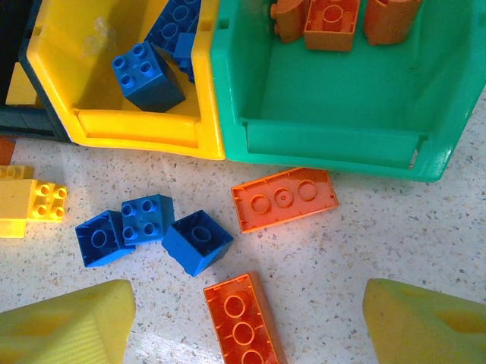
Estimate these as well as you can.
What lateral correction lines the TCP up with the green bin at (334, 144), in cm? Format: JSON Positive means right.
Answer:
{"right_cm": 4.7}
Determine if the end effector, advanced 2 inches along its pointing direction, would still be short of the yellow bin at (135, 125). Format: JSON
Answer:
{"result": true}
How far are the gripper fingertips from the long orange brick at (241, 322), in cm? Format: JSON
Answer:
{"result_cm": 9.5}
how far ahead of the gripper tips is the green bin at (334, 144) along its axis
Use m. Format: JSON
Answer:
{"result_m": 0.087}
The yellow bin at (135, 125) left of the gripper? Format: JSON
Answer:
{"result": true}
